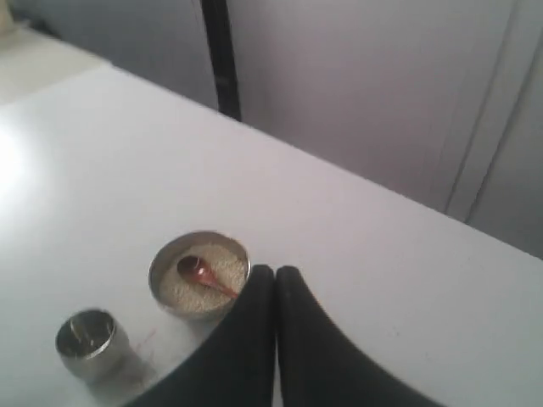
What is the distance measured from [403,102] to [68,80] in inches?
37.88

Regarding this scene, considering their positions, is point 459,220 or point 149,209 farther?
point 459,220

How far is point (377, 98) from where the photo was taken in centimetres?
126.9

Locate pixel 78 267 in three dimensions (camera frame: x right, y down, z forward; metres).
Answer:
(-0.312, 0.137, 0.685)

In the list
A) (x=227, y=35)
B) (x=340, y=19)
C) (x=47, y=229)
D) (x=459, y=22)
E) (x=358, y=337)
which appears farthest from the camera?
(x=227, y=35)

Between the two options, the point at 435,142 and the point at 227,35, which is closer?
the point at 435,142

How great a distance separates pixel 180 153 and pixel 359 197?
39.9 centimetres

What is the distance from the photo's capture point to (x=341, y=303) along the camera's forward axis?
616 mm

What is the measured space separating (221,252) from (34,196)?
43.5cm

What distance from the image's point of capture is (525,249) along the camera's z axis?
47.59 inches

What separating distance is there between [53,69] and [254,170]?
2.752ft

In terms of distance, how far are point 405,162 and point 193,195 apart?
790 millimetres

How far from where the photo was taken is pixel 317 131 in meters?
1.548

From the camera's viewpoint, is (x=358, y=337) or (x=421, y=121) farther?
(x=421, y=121)

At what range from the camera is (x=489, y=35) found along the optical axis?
957 mm

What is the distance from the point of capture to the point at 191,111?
3.450 feet

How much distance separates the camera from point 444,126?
116.7cm

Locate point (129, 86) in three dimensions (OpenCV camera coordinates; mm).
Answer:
(-391, -270, 1166)

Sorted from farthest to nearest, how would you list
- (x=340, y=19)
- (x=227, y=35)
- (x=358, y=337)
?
(x=227, y=35) > (x=340, y=19) > (x=358, y=337)

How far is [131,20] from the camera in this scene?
178.5 centimetres

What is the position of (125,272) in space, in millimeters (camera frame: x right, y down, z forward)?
(-231, 143, 671)

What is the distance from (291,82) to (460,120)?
60.2 centimetres

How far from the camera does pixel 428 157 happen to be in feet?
4.157
